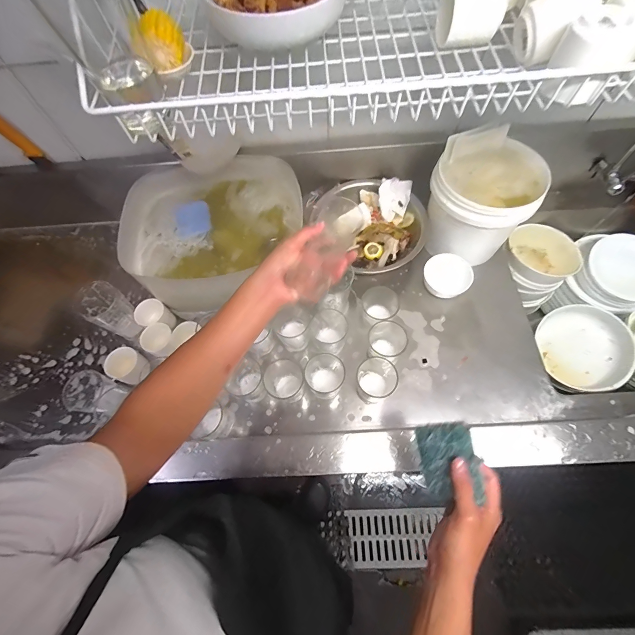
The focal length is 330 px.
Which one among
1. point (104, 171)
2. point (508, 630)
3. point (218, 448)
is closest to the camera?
point (218, 448)

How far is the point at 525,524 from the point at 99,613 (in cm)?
157.6

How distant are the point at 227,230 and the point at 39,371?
54.2 centimetres

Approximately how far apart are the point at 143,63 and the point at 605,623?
6.321 feet

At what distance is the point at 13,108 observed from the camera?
2.867 ft

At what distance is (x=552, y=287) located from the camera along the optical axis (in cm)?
89.5

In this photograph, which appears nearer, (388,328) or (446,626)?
(446,626)

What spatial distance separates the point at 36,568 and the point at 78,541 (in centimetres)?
6.1

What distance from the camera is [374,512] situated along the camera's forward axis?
133.2 cm

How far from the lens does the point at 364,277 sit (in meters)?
0.805

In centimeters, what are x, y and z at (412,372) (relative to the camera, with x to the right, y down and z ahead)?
(20.3, 11.8, 69.9)

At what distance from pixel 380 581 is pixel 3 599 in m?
1.389

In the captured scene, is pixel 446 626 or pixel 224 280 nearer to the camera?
pixel 446 626

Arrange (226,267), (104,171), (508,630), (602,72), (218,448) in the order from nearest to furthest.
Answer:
1. (602,72)
2. (218,448)
3. (226,267)
4. (104,171)
5. (508,630)

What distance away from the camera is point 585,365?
760 millimetres

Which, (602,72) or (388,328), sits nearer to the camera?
(602,72)

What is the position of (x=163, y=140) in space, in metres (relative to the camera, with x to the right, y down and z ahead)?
(-0.294, -0.337, 0.619)

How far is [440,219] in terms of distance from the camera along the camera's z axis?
74.1 cm

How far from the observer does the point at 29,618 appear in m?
0.176

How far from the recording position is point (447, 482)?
17.09 inches

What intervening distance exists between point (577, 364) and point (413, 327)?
1.333ft

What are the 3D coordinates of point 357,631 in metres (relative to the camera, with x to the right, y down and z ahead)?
(0.142, 1.114, 1.156)

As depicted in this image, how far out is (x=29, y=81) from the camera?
2.062 feet
